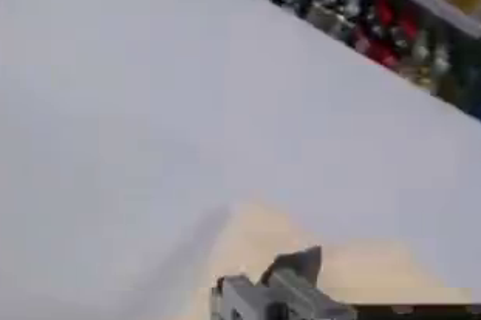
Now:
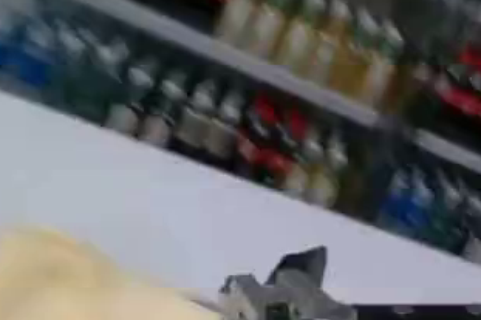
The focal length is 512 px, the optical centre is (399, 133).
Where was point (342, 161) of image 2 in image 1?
[445, 67]
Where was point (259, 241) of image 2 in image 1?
[429, 131]
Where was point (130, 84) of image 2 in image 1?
out of view
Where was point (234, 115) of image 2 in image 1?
[355, 11]
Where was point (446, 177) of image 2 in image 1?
out of view
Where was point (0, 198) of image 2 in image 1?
[272, 71]
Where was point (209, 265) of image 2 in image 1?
[402, 143]
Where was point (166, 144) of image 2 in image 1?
hidden
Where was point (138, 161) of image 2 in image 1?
[339, 54]
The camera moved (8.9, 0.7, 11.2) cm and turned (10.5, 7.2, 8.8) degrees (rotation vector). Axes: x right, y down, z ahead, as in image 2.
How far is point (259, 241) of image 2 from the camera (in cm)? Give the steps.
Same point in image 1: (429, 131)
Lens distortion: small
Corrected for the turn = (429, 131) rotated by (-10.5, -7.2, -8.8) degrees = (371, 226)
Parallax in x = 371 - 259 = 112 px
Pixels from centre = 371 - 399 = -28 px
Depth = (focal length * move right - pixels from centre * move ahead) / parallax = (512 * 8.9 - (-28) * 11.2) / 112 = (4556.8 - (-313.6)) / 112 = 4870.4 / 112 = 43.5 cm
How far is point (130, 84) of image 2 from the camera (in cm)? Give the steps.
Same point in image 1: out of view, so can't triangulate
Depth by eye: about 117.4 cm
